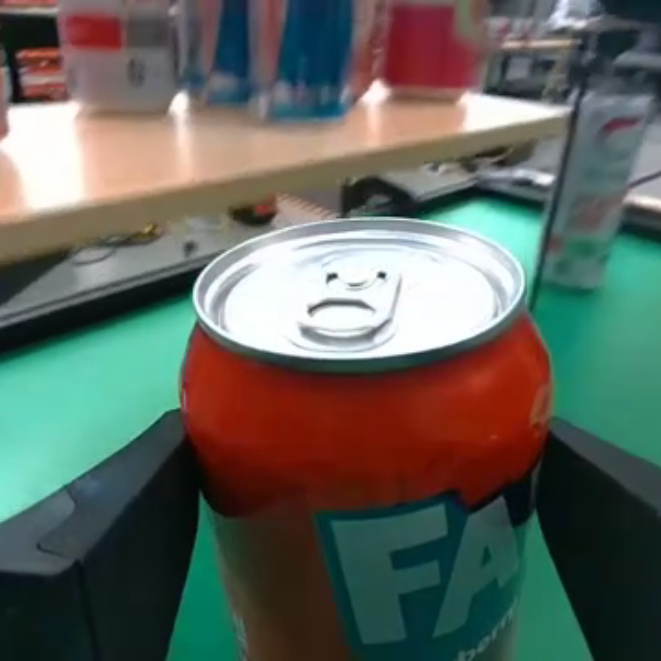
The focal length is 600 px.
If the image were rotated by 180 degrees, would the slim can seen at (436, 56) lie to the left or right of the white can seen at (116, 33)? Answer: Left.
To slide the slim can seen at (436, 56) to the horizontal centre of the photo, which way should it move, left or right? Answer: Left.
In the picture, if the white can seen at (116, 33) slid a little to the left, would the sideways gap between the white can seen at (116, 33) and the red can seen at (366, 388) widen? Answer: Yes.
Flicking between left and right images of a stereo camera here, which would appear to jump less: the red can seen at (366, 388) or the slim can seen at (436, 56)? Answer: The slim can.
